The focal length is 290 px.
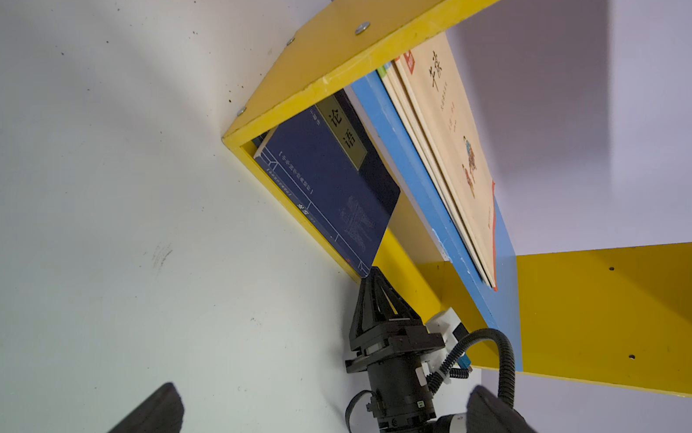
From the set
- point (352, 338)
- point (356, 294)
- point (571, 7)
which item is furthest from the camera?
point (571, 7)

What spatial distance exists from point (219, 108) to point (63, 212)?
142mm

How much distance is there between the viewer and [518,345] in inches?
18.34

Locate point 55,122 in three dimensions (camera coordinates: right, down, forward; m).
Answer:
(-0.174, -0.053, 0.165)

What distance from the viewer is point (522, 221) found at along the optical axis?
29.63 inches

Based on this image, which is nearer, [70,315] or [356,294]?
[70,315]

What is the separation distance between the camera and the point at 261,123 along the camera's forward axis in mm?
229

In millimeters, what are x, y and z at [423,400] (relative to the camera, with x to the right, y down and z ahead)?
(74, 166, 282)

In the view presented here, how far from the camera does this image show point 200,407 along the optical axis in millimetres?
205

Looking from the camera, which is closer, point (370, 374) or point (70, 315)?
point (70, 315)

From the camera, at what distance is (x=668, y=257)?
45.9 centimetres

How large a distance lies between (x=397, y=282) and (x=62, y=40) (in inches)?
17.10

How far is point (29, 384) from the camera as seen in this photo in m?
0.138

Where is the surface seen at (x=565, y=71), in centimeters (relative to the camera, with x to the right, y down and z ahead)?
(33.6, -20.8, 49.1)

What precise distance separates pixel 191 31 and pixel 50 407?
0.267 m

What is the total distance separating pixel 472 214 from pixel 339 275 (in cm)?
16.3

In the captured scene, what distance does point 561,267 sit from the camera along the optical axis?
1.732 feet

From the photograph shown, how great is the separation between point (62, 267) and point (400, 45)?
0.223 m

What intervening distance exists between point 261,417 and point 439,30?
29.3cm

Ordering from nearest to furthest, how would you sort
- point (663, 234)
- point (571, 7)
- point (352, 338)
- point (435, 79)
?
point (435, 79) < point (352, 338) < point (571, 7) < point (663, 234)

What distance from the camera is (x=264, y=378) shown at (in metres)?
0.254

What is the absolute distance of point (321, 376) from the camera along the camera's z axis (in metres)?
0.313

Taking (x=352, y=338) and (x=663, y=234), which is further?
(x=663, y=234)
